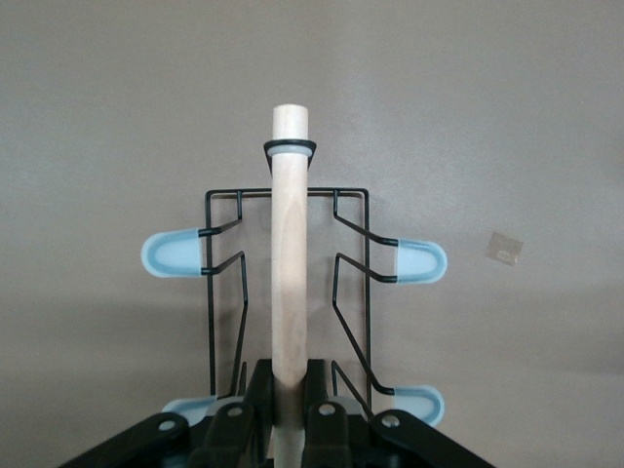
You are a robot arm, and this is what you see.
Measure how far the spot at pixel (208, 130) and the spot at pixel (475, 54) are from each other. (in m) About 0.241 metres, straight-line.
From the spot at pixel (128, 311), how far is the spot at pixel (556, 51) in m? About 0.433 metres, straight-line.
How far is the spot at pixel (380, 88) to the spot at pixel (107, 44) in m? approx 0.233 metres
